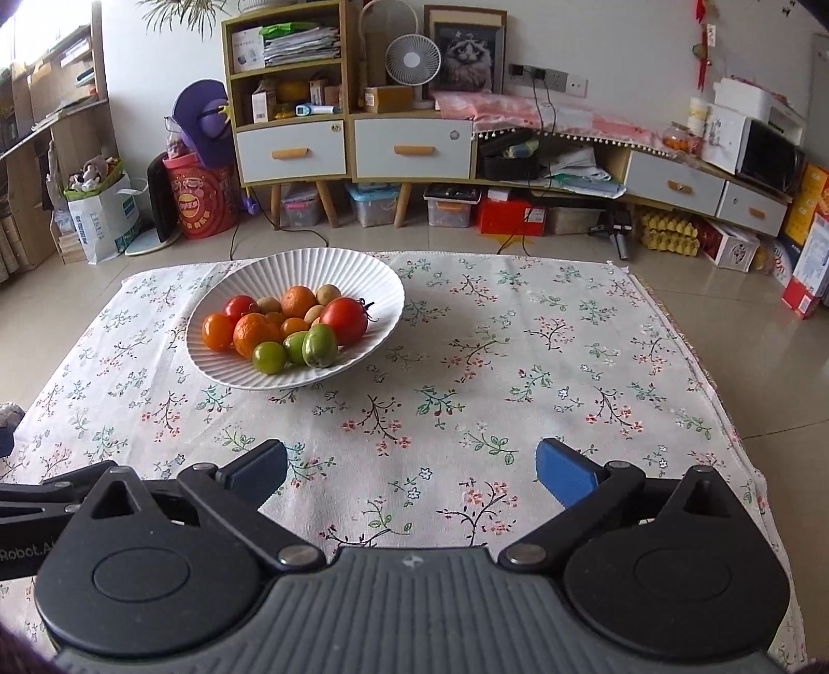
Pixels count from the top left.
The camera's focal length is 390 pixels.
When the green fruit at [320, 342] and the white ribbed plate are compared by distance to the camera, the closer is the green fruit.
Straight-line distance, the green fruit at [320, 342] to the white ribbed plate at [358, 275]: 0.131 meters.
To fit around the green fruit at [320, 342], the fingers should spread 0.026 meters.
